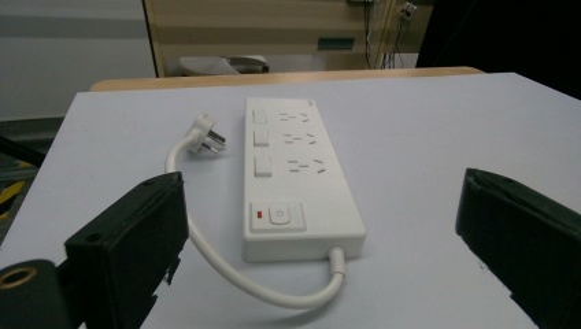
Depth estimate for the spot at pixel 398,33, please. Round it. 1.7 m
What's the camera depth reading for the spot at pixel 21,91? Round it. 1.2 m
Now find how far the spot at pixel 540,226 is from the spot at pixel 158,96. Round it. 0.4 m
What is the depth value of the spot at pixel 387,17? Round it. 1.6 m
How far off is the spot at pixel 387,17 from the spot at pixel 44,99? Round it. 1.7 m
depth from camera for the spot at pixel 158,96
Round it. 0.4 m
